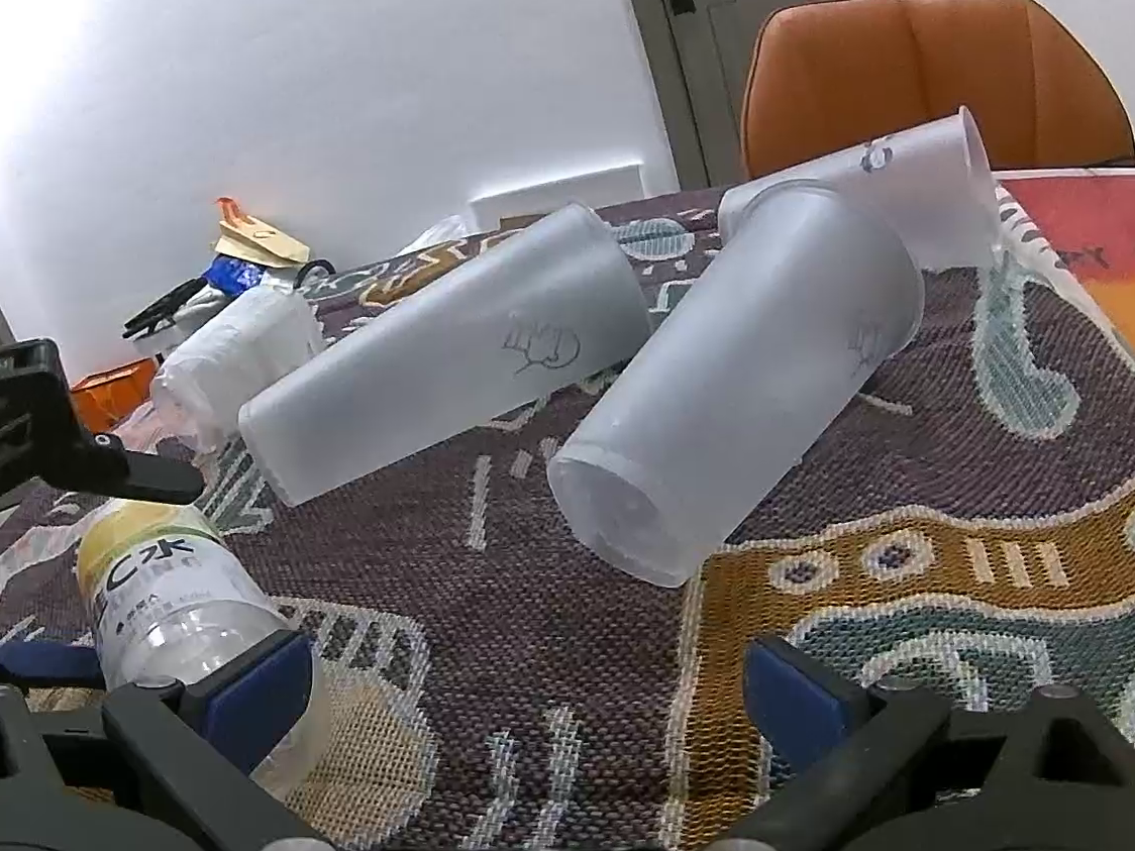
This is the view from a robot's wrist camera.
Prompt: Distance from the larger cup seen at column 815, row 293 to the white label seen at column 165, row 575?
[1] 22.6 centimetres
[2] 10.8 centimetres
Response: [1]

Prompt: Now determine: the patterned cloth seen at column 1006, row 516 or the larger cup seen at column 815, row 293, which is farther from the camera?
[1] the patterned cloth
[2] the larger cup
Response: [2]

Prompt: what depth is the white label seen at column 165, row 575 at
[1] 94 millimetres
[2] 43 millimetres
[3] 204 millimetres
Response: [3]

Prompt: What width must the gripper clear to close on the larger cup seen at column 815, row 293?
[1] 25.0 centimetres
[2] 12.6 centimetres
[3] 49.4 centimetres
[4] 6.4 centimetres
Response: [4]

